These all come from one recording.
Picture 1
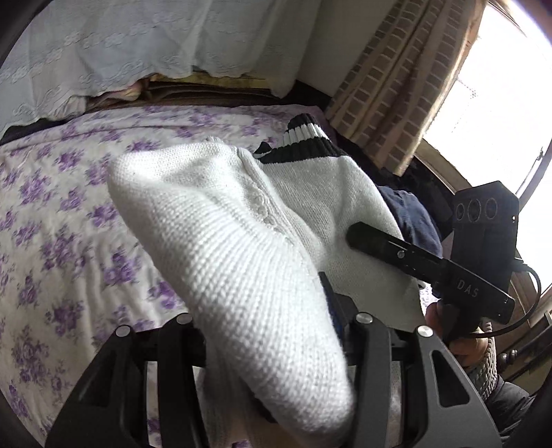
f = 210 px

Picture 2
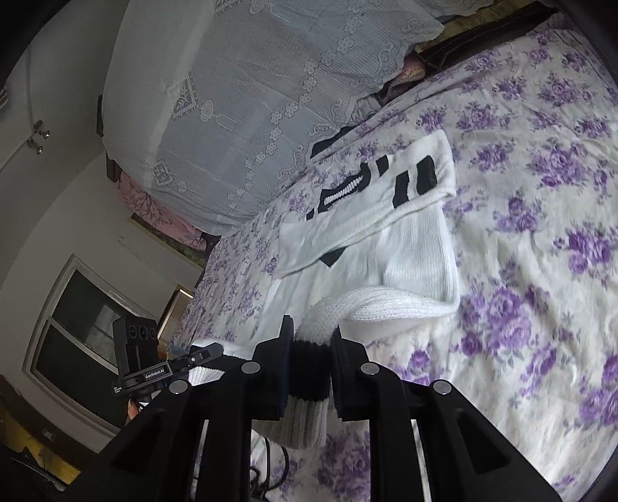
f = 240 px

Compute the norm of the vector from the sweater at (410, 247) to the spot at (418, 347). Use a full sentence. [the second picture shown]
The direct distance between the sweater at (410, 247) and the spot at (418, 347) works out to 4.2 inches.
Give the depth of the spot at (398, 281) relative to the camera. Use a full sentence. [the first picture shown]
The spot at (398, 281) lies at roughly 5.0 inches from the camera.
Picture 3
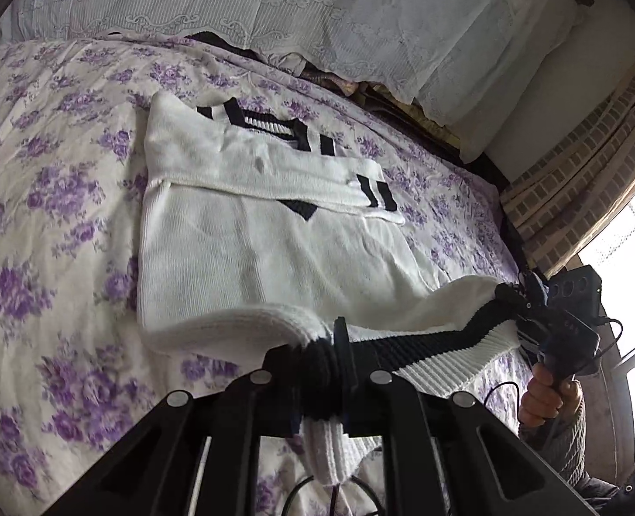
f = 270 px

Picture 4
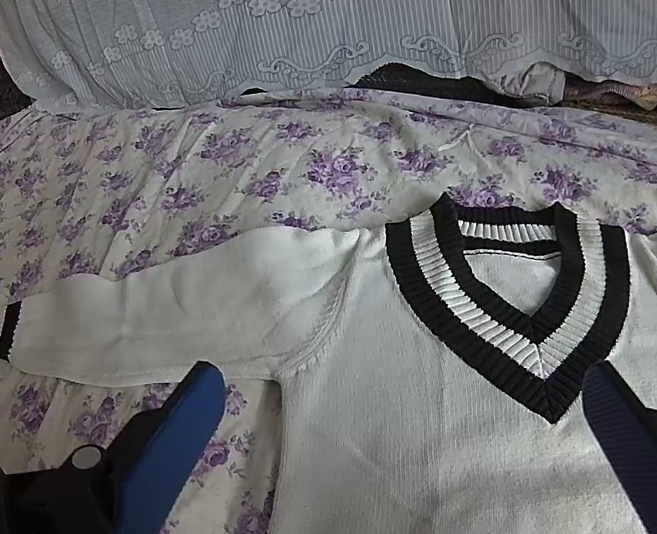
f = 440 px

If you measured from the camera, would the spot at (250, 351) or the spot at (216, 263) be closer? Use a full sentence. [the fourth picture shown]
For the spot at (250, 351) versus the spot at (216, 263), closer to the camera is the spot at (250, 351).
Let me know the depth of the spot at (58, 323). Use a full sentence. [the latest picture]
From the lens, the spot at (58, 323) is about 13.9 inches away.
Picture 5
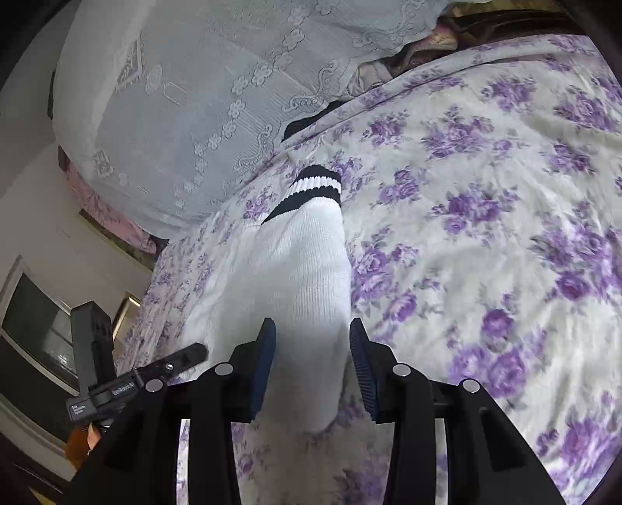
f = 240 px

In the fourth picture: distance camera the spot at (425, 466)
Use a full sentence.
In camera coordinates, the spot at (425, 466) has a depth of 9.5 inches.
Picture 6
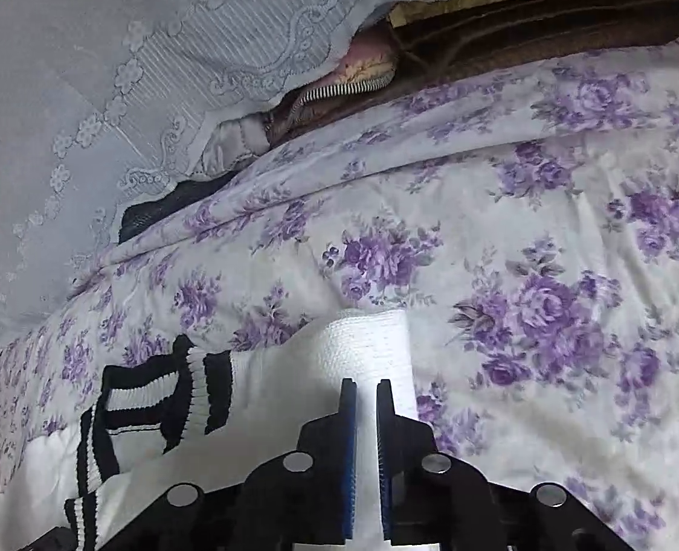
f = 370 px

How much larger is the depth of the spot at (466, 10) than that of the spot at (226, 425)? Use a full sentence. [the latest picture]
Relative to the camera, the spot at (466, 10) is deeper than the spot at (226, 425) by 3.6 inches.
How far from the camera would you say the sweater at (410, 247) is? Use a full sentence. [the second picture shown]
Relative to the camera, the sweater at (410, 247) sits at a depth of 9.1 inches.
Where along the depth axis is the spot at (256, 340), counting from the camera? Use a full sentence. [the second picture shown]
Measured from the camera, the spot at (256, 340) is 15.4 inches away.
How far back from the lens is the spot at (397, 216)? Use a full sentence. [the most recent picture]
The spot at (397, 216) appears at a camera distance of 8.0 inches.
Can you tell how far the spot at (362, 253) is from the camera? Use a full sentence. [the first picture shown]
By my estimate, the spot at (362, 253) is 5.2 inches from the camera.
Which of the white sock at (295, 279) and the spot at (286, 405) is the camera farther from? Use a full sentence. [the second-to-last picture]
When the white sock at (295, 279) and the spot at (286, 405) are compared by camera distance, the farther is the white sock at (295, 279).
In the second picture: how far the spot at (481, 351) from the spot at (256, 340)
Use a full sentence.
From the spot at (481, 351) to the spot at (256, 340) it is 13.8 inches.
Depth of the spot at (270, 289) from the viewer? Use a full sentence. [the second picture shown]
Looking through the camera, the spot at (270, 289) is about 17.6 inches away.
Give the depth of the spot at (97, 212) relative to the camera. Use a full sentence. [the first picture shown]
In camera coordinates, the spot at (97, 212) has a depth of 9.1 inches.
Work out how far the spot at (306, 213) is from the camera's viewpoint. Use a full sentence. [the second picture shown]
The range from the camera to the spot at (306, 213) is 22.7 inches.
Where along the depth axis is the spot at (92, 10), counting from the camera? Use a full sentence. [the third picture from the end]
The distance from the camera to the spot at (92, 10) is 23.8 inches.
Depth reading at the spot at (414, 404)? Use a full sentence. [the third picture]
Looking through the camera, the spot at (414, 404) is about 2.6 inches away.
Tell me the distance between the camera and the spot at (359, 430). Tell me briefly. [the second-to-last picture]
The camera depth at the spot at (359, 430) is 3.9 inches.
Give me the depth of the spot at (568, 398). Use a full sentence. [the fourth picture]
The picture puts the spot at (568, 398) at a depth of 9.9 inches.
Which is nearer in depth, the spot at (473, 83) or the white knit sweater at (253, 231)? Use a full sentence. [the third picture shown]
Of the white knit sweater at (253, 231) and the spot at (473, 83), the one nearer the lens is the white knit sweater at (253, 231).
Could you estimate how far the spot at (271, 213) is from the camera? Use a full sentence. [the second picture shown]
From the lens, the spot at (271, 213) is about 29.4 inches away.
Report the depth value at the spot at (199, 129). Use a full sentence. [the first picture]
Seen from the camera, the spot at (199, 129) lies at a depth of 16.2 inches.
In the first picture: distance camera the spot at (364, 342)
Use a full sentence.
The camera sees the spot at (364, 342) at a depth of 2.5 inches.
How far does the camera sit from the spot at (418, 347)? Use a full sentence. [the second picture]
The spot at (418, 347) lies at roughly 6.4 inches from the camera.
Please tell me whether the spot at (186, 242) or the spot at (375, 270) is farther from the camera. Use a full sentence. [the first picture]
Comparing the spot at (375, 270) and the spot at (186, 242), the more distant object is the spot at (375, 270).
